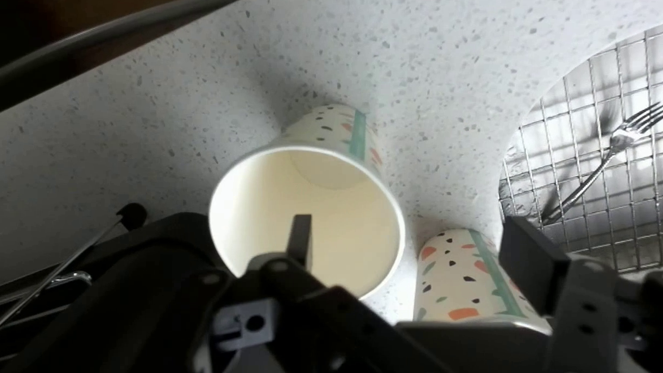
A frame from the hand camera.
1. How much distance separates the camera from point [301, 212]?
(A) 133 millimetres
(B) 70 millimetres
(C) 37 millimetres
(D) 250 millimetres
D
2. What distance is point [427, 123] from the camera at?
(A) 487 millimetres
(B) 917 millimetres
(C) 258 millimetres
(D) 1729 millimetres
C
3. Say the depth of point [441, 183].
(A) 146 millimetres
(B) 276 millimetres
B
4. Along the viewing direction, how far away is point [273, 303]?
(A) 240 millimetres
(B) 112 millimetres
B
5. For this image, determine the depth of point [56, 81].
(A) 284 millimetres
(B) 433 millimetres
A
